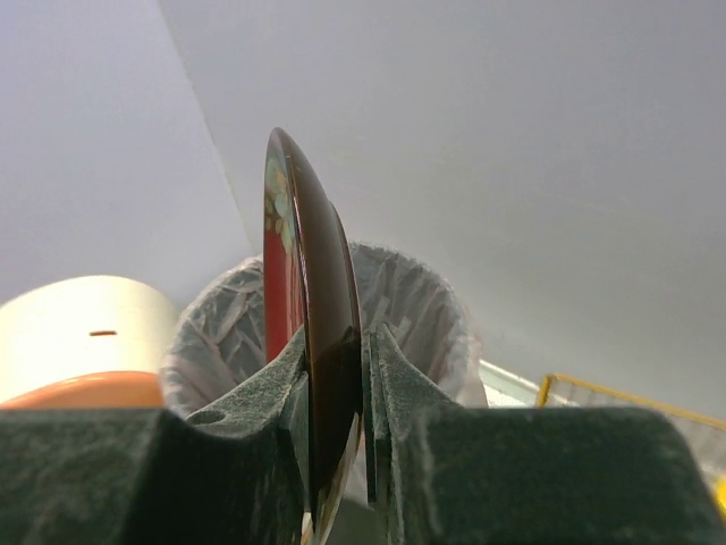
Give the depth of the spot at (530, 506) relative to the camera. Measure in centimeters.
About 3.0 centimeters.
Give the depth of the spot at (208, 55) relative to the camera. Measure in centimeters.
About 60.5 centimeters.
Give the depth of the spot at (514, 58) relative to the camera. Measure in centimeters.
About 36.1 centimeters.
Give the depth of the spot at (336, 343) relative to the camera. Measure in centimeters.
About 12.1 centimeters.
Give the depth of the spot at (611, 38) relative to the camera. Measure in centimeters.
About 31.2 centimeters.
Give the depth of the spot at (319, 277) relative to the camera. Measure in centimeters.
About 11.9 centimeters.
